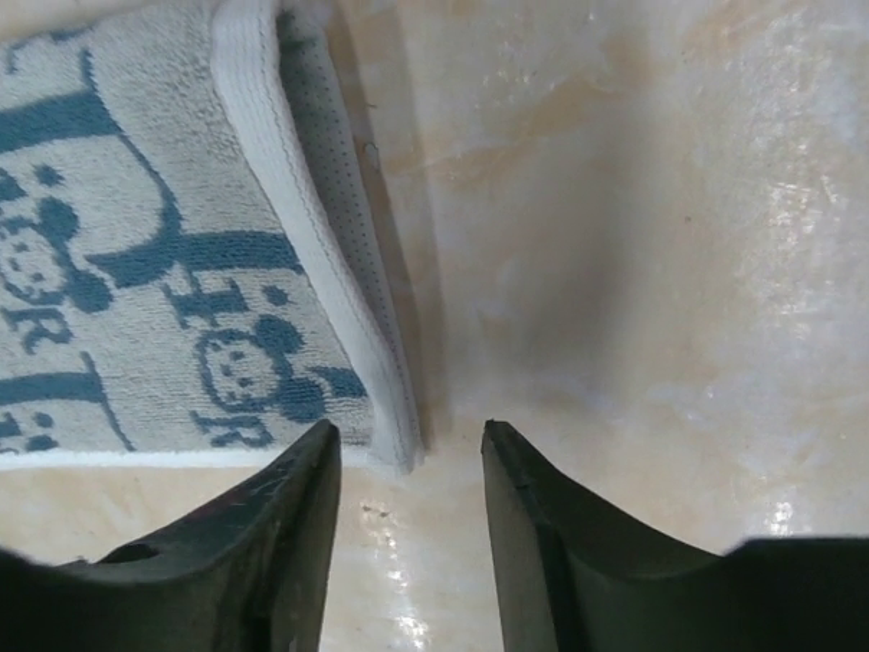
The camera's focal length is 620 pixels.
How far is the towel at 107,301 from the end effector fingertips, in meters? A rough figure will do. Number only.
0.10

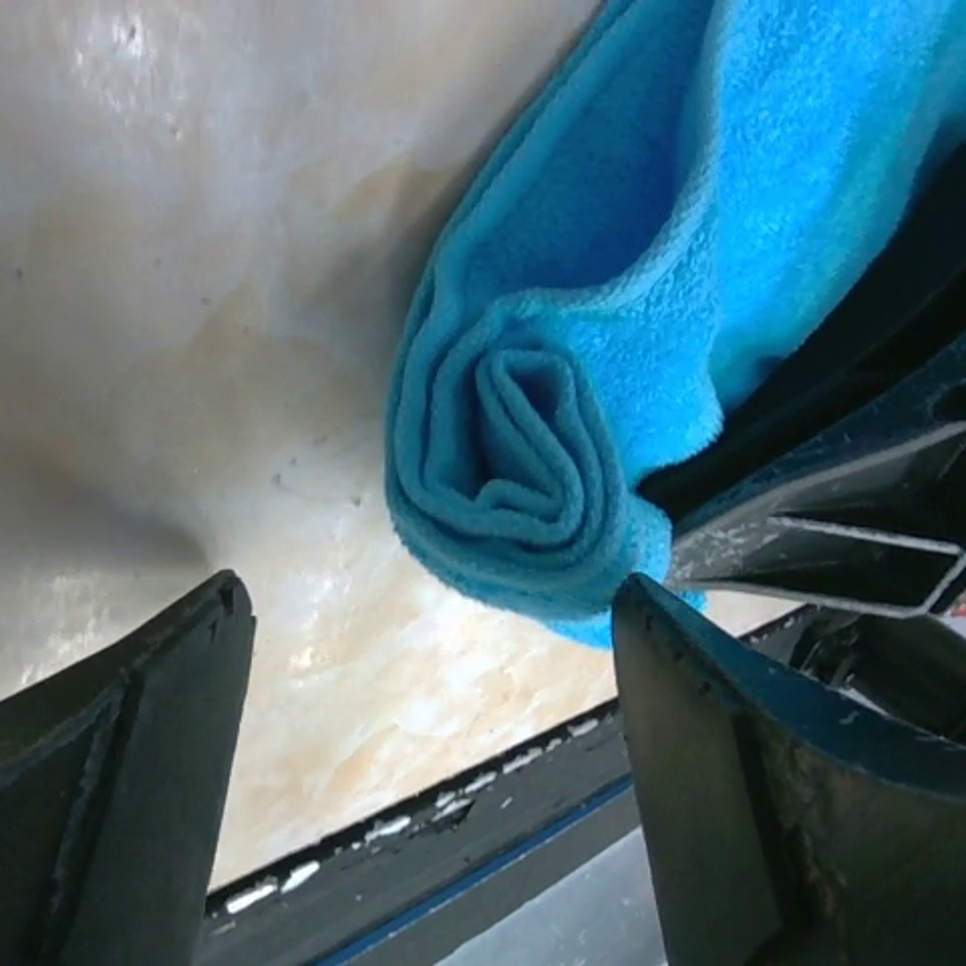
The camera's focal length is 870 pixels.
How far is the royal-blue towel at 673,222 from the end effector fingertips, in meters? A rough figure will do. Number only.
0.07

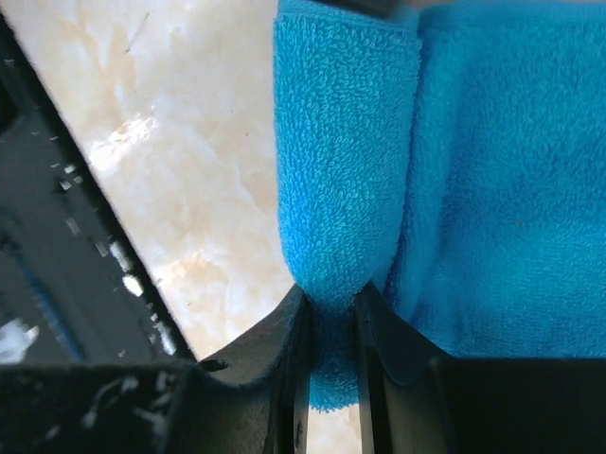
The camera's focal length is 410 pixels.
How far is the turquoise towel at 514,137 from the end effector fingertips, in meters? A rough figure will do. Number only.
0.08

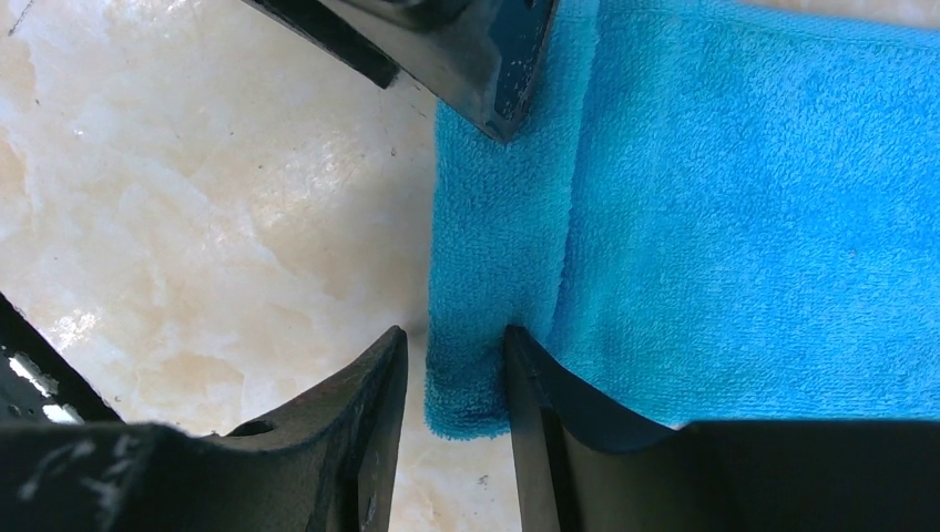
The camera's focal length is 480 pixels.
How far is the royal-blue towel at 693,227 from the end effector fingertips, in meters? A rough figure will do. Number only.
0.08

